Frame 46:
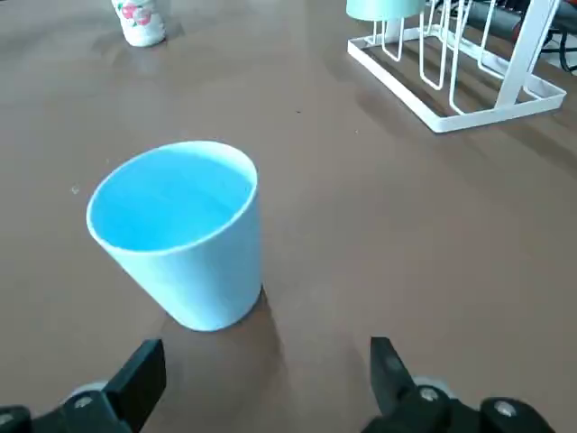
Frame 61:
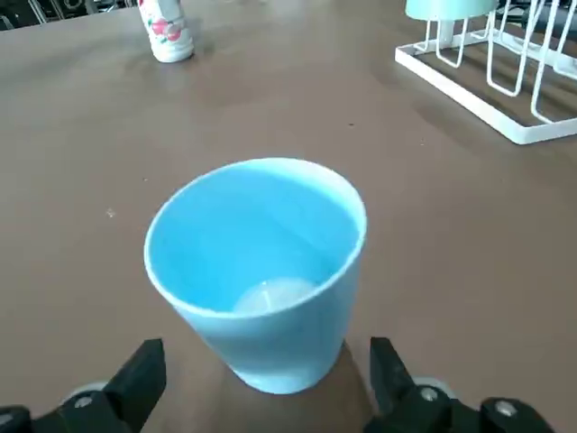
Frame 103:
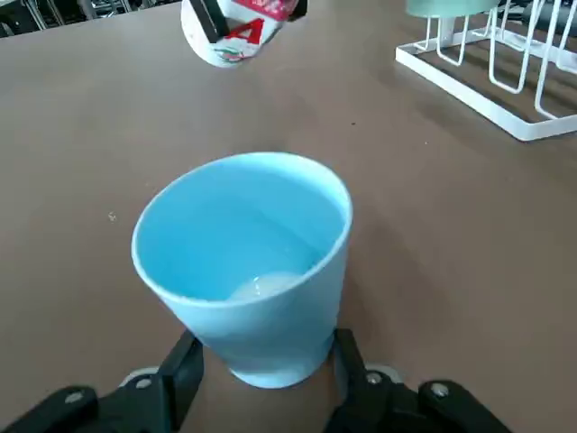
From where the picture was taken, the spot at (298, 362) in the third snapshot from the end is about 18.0 centimetres away.
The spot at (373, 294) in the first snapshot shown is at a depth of 20.5 centimetres.
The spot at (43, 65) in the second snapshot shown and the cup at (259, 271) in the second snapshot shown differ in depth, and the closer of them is the cup at (259, 271) in the second snapshot shown.
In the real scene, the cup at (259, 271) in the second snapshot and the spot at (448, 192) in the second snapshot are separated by 14.7 centimetres, point to point.
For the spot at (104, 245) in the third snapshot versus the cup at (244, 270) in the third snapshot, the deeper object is the spot at (104, 245) in the third snapshot.
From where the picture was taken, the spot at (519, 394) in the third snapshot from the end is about 16.1 centimetres away.
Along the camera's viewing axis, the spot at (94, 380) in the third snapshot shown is 16.9 centimetres out.
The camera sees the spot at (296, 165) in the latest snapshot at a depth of 13.9 centimetres.
